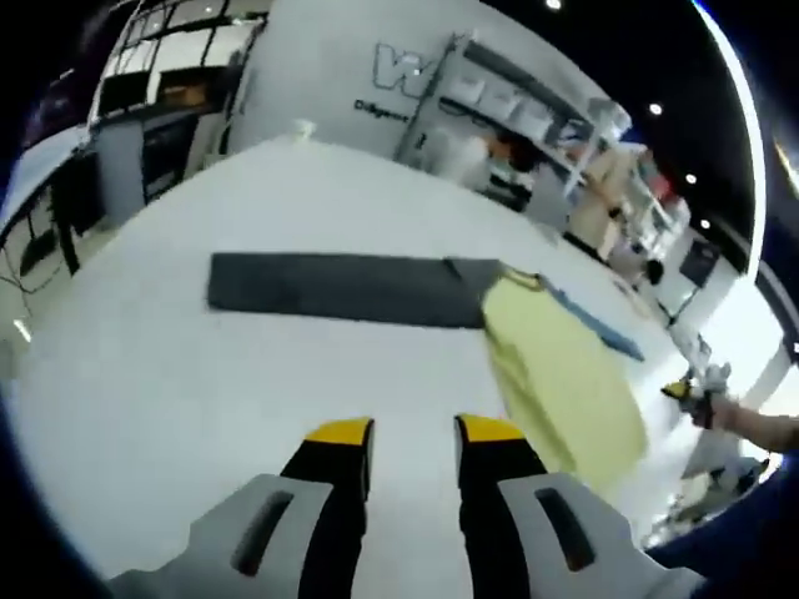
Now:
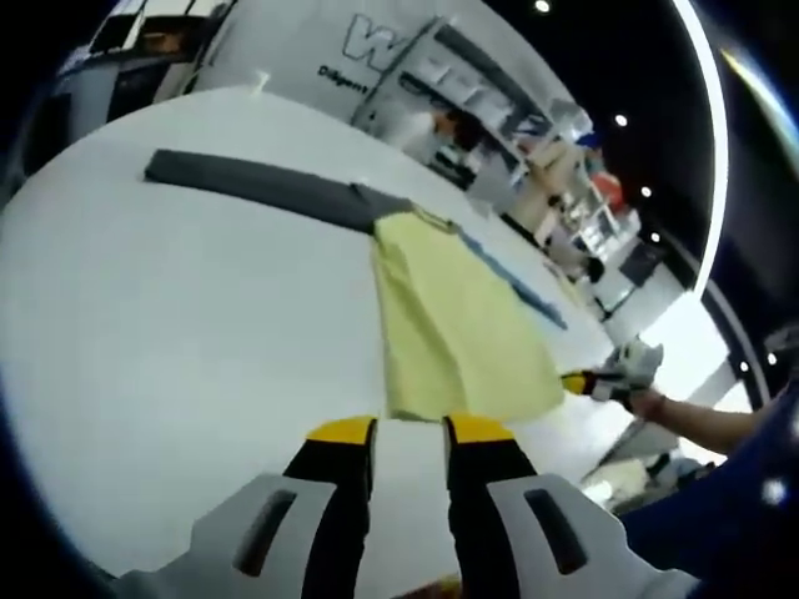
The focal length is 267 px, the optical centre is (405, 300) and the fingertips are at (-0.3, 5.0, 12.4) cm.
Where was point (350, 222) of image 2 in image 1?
[460, 320]
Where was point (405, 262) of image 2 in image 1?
[521, 359]
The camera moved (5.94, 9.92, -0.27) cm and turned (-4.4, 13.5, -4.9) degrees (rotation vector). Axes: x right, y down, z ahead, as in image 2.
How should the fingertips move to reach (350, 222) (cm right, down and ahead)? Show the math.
Same point in image 1: (460, 320)
Lens distortion: small
Without the rotation = (460, 320) rotated by (4.4, -13.5, 4.9) degrees = (395, 301)
Disparity in y = 301 - 222 = 79 px
Pixels from centre = 301 - 300 = 1 px
Depth = (focal length * move down - pixels from centre * move ahead) / disparity = (267 * 9.92 - 1 * (-0.27)) / 79 = (2648.64 - (-0.27)) / 79 = 2648.91 / 79 = 33.5 cm
Right of the camera ~ -7.3 cm
Down from the camera ~ -10.2 cm
Offset = (right, down, depth) - fingertips = (-7.3, -10.2, 33.5) - (-0.3, 5.0, 12.4) = (-7.0, -15.2, 21.1) cm
Between the fingers? no
